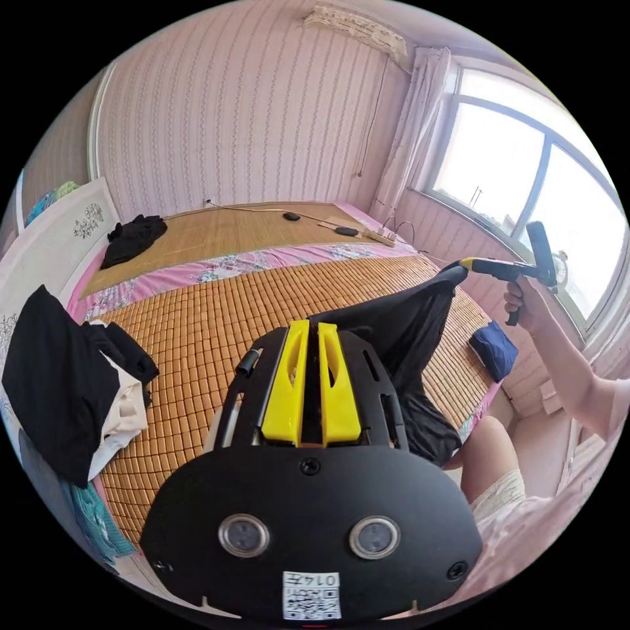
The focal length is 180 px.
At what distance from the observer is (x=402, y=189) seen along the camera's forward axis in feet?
5.013

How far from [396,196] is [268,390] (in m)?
2.168

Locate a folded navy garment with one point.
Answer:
(493, 348)

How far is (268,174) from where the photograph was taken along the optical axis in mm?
1245

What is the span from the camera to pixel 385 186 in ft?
5.200

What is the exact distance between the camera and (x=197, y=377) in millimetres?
410

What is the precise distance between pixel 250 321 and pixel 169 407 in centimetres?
34.5

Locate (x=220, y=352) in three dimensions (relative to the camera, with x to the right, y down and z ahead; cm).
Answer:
(-27.8, 9.0, 47.4)

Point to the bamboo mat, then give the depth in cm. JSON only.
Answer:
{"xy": [216, 315], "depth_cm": 55.5}

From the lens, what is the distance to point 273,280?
714 millimetres

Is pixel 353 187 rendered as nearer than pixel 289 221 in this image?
No

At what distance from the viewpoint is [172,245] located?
31.72 inches

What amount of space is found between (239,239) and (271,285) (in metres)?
0.454

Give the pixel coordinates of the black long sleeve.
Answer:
[410, 328]

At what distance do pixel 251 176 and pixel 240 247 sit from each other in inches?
35.60

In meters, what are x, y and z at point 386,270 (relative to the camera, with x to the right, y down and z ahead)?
(0.361, -0.265, 0.920)

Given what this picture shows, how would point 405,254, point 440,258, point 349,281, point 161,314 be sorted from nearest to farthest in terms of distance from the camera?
point 161,314, point 349,281, point 405,254, point 440,258

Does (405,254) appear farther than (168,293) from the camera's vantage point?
Yes

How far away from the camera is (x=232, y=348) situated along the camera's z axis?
1.613ft

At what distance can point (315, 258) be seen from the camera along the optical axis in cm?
87.7
